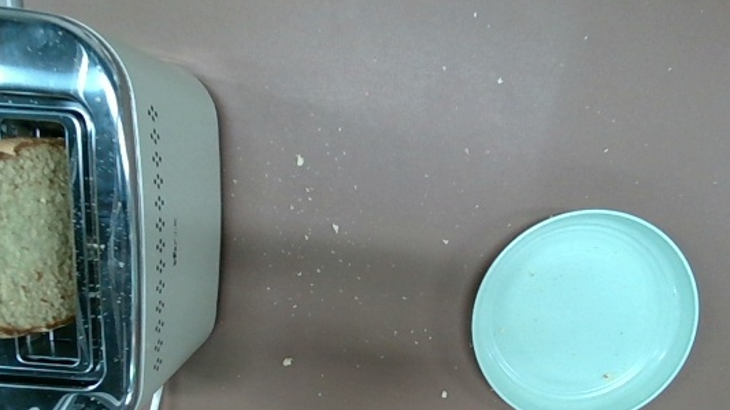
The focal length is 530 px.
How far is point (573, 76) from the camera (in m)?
0.438
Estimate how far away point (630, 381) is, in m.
0.491
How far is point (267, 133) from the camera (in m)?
0.452
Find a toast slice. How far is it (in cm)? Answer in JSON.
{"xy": [0, 194], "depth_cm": 26.1}
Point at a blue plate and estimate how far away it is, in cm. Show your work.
Pixel: (588, 303)
Opposite edges: (504, 399), (666, 237)
Size in pixels = √((666 - 504)² + (399 - 237)²) = 229 px
Real size ≈ 19.8 cm
Distance from the camera = focal length · real size / size in pixels = 530 · 19.8 / 229 = 45.8 cm
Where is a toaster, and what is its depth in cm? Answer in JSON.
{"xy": [15, 70], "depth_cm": 27.0}
